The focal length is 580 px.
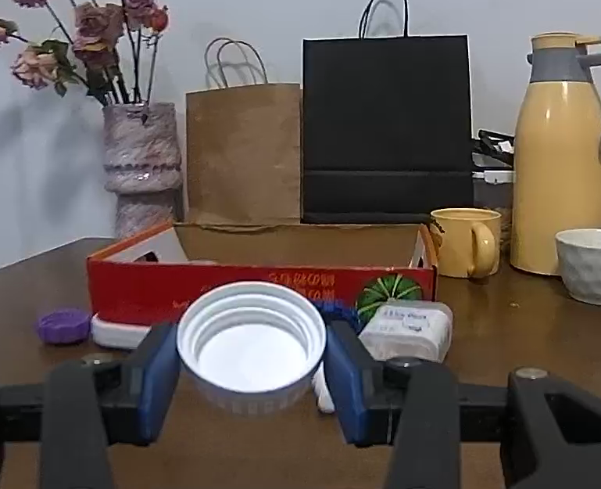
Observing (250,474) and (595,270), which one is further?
(595,270)

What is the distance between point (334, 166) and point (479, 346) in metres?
0.43

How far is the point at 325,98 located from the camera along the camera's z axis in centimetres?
84.3

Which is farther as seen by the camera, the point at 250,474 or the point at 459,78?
the point at 459,78

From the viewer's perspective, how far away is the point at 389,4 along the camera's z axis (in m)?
0.89

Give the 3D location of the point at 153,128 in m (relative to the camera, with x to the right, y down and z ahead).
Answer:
(-0.234, -0.184, 0.899)

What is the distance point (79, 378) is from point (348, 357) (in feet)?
0.17

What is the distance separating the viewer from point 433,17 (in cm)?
88.6

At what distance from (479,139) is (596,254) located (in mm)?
340

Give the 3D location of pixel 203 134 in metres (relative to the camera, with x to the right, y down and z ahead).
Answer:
(-0.161, -0.182, 0.951)

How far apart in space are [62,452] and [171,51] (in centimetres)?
99.9

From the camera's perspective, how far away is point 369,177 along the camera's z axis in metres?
0.85

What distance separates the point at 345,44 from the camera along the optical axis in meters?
0.82

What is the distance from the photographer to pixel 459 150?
0.81 meters

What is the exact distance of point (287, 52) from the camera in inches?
37.03

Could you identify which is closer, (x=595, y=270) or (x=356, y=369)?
(x=356, y=369)

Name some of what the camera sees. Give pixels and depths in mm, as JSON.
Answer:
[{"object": "white rectangular plastic case", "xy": [407, 330], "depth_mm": 427}, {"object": "white ribbed plastic cap", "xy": [251, 357], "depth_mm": 135}, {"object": "red cardboard box", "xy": [146, 289], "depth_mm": 533}, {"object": "purple round lid", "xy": [65, 326], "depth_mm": 497}]

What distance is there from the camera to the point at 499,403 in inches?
3.70
